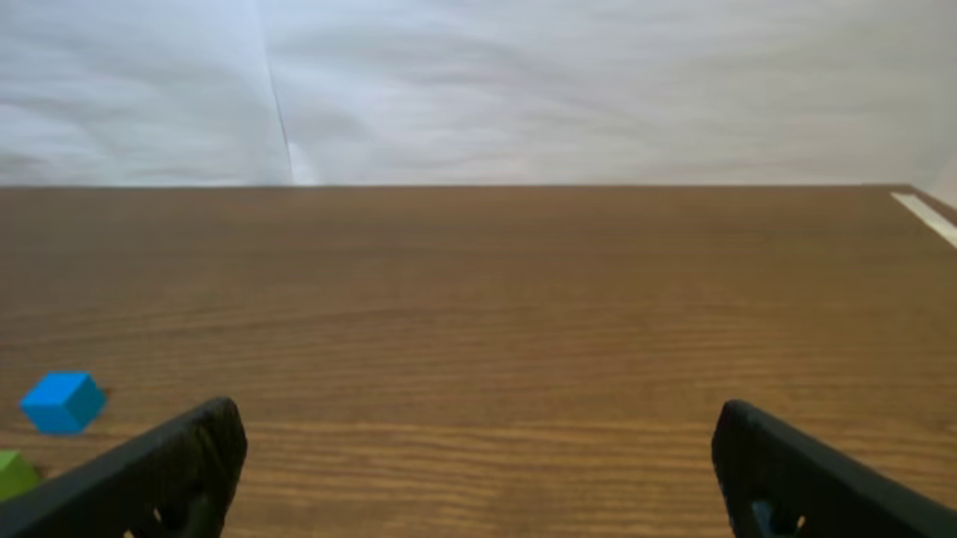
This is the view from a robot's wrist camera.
**Question:** Ignoring left-right and up-down, how far ahead of the fingers along the gripper's pointing direction is the blue cube? Tell me briefly.
**Answer:** About 14.6 centimeters.

**Question:** Which way, and how far, should the hand shift sideways to be centered on the blue cube? Tell me briefly.
**Answer:** Just about 25.4 centimeters left.

